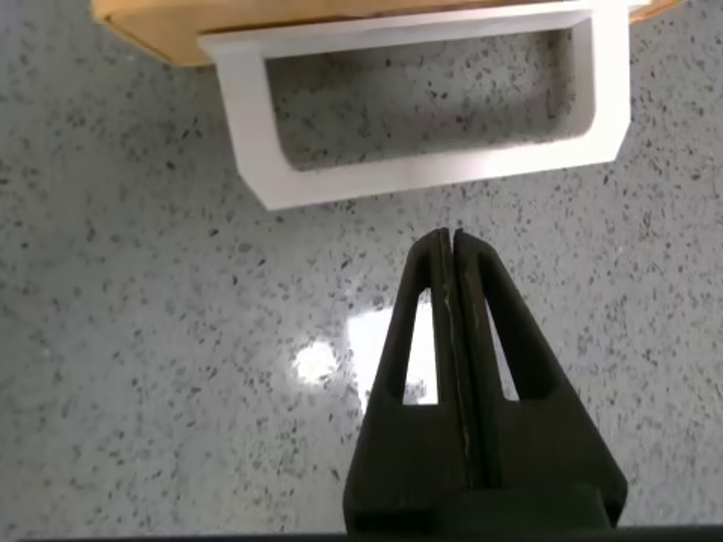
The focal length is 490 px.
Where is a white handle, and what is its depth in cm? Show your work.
Location: (286, 187)
Endpoints: (230, 123), (629, 84)
Apparent size = sqrt((629 - 230)**2 + (123 - 84)**2) = 401 px
True size ~ 14.4 cm
Depth = focal length * true size / apparent size = 490 * 14.4 / 401 = 17.6 cm
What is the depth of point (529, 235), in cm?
23.3
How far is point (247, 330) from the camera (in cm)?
21.8
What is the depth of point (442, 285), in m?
0.101
